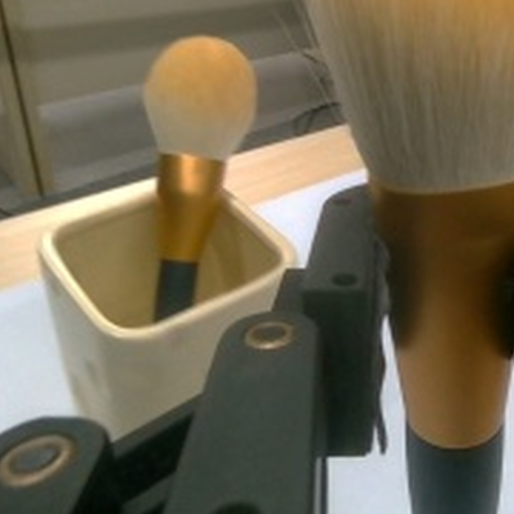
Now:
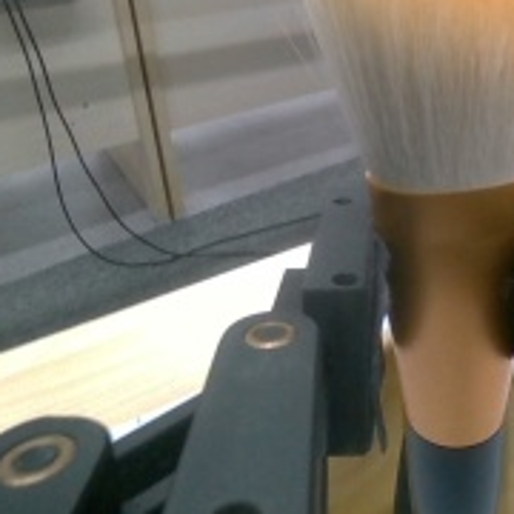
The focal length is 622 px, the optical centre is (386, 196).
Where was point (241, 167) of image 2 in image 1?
[116, 145]
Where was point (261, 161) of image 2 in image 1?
[137, 140]
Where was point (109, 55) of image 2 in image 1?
out of view
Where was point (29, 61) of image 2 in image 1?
out of view
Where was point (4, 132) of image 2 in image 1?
out of view
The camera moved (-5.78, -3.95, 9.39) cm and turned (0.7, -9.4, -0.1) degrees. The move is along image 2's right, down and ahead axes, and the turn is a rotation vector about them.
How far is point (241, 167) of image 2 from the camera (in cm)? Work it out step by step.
Same point in image 1: (116, 145)
Lens distortion: small
Corrected for the turn = (116, 145) rotated by (-0.7, 9.4, 0.1) degrees = (230, 155)
Disparity in y = 155 − 167 = -12 px
Pixels from centre = 155 − 196 = -41 px
Depth = (focal length × move down − pixels from centre × move ahead) / disparity = (622 × (-3.95) − (-41) × 9.39) / (-12) = (-2456.9 − (-384.99)) / (-12) = -2071.91 / (-12) = 172.7 cm
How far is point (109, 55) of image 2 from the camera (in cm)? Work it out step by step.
Same point in image 1: out of view, so can't triangulate
Estimated depth ≈ 125.7 cm
